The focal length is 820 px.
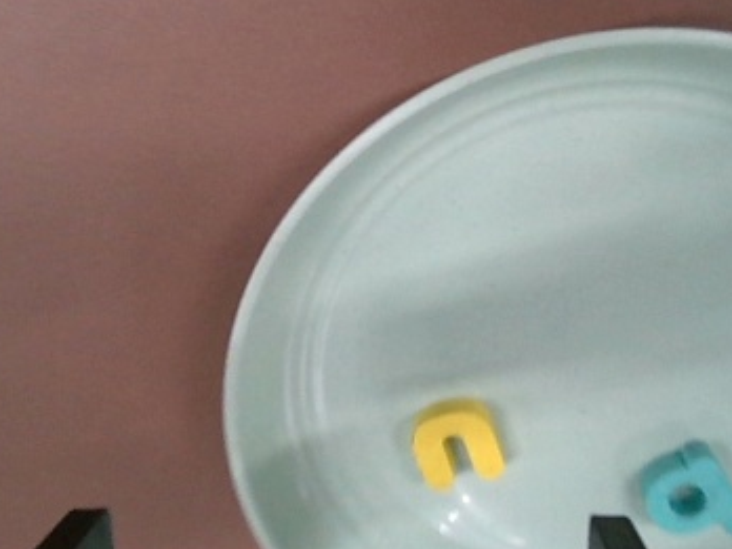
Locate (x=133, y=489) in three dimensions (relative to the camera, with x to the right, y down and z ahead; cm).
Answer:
(-6.9, 6.4, 25.0)

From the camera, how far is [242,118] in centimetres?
20.4

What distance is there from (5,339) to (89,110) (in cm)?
7.2

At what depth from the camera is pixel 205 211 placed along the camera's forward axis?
0.702 ft

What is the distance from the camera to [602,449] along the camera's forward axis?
0.754 ft

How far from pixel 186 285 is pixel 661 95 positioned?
131 millimetres

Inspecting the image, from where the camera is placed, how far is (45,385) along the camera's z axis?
23.8cm

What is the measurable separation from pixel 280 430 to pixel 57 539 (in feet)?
0.28

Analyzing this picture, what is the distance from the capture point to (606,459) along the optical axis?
23.1cm

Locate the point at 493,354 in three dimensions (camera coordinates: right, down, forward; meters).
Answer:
(0.035, 0.022, 0.220)

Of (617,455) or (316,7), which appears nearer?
(316,7)

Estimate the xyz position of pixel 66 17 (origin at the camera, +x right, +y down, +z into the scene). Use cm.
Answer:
(-7.2, -6.2, 19.7)

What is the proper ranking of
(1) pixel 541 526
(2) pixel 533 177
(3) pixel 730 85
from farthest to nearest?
(1) pixel 541 526, (2) pixel 533 177, (3) pixel 730 85

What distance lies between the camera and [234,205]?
8.37 inches

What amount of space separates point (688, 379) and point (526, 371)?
0.147 ft

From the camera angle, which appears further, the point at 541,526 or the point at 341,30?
the point at 541,526

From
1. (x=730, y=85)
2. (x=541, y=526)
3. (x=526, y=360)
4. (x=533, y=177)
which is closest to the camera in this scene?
(x=730, y=85)

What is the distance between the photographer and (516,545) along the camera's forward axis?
24.4 centimetres

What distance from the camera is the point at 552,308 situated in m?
0.21

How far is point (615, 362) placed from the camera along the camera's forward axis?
8.64 inches

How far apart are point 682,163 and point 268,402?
12.1 cm

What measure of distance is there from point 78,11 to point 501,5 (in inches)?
3.99
